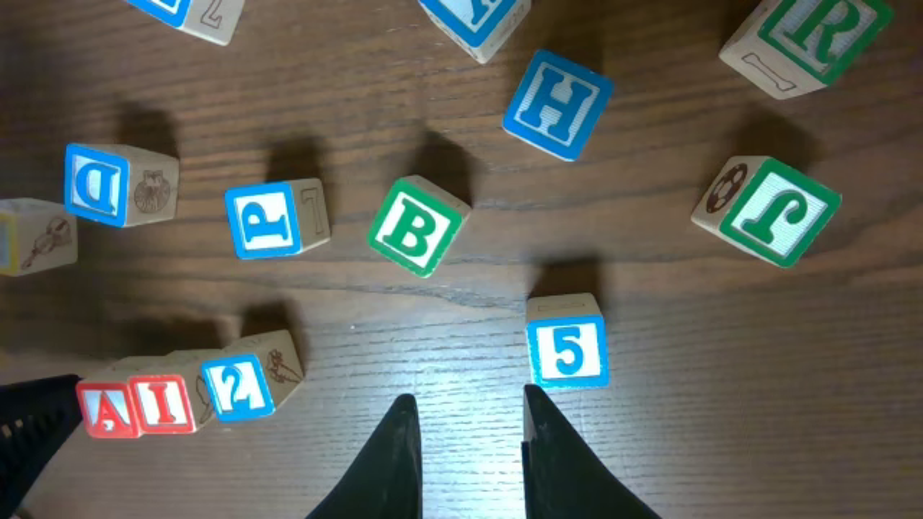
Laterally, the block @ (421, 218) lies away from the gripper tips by 0.014 meters left.
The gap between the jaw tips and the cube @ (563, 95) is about 0.121 meters.
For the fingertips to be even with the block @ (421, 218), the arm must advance 0.099 meters.
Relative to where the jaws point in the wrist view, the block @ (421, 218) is 0.010 meters up.
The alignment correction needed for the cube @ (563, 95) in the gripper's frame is 0.037 meters right and 0.055 meters up.
